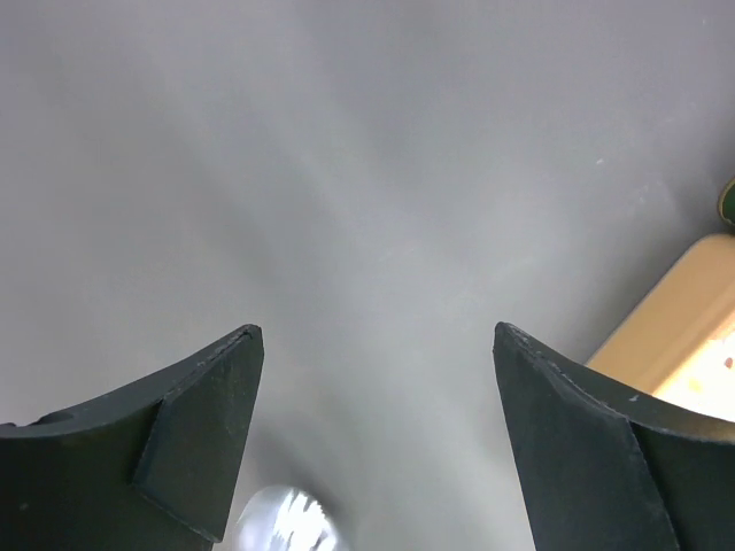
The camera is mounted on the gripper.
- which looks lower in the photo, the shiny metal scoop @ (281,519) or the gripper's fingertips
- The shiny metal scoop @ (281,519).
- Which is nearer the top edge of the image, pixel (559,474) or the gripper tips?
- The gripper tips.
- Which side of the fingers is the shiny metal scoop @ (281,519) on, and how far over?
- 0.060 meters left.
